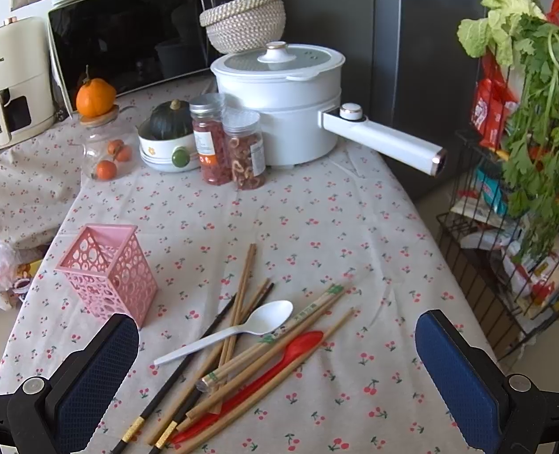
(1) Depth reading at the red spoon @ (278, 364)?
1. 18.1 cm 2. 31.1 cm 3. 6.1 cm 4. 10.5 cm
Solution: 2
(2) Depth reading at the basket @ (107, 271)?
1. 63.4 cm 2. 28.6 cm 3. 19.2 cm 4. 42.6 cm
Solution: 2
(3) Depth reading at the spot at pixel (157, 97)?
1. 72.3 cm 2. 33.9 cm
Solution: 1
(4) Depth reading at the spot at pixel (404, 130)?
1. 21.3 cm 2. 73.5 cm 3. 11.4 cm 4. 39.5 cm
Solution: 2
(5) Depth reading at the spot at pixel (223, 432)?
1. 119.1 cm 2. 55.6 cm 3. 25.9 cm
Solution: 3
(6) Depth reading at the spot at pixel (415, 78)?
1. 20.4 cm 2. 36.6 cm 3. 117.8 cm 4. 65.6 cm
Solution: 4
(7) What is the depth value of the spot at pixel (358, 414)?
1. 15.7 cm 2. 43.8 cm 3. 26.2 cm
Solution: 3
